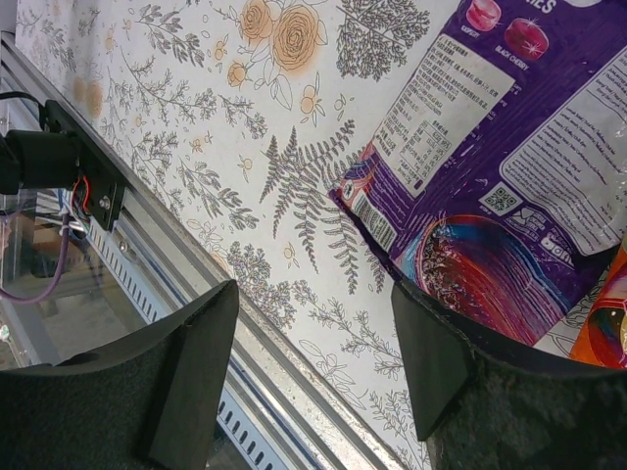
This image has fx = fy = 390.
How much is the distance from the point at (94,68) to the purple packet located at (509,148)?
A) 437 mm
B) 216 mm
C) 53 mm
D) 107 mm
A)
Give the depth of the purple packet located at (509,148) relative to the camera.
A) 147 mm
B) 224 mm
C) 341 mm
A)
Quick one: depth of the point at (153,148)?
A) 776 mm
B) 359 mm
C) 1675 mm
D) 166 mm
B)
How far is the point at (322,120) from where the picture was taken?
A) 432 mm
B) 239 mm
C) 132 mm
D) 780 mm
B)
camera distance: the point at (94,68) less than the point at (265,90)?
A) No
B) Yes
A)
